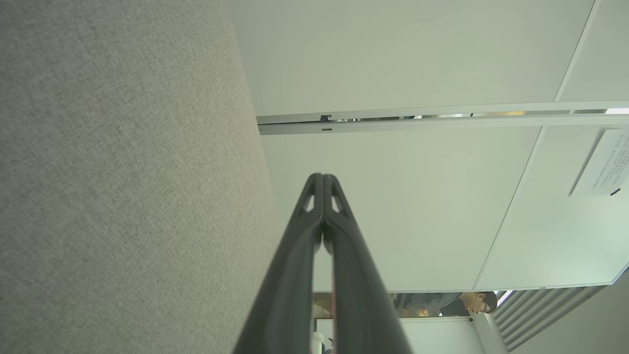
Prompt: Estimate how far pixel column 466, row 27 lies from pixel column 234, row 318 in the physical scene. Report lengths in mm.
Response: roughly 815mm

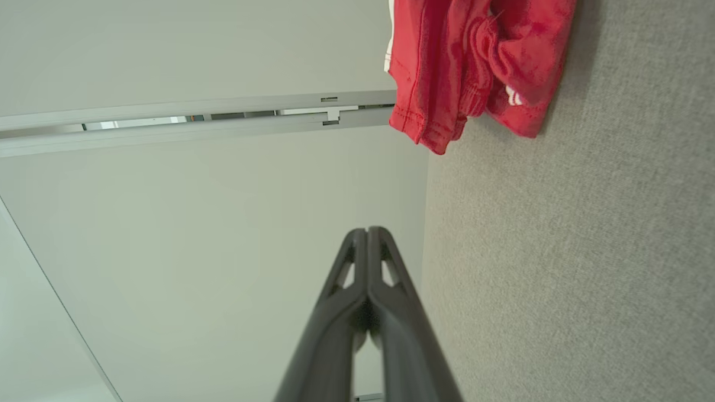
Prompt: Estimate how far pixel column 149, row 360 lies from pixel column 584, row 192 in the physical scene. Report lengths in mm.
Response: roughly 950mm

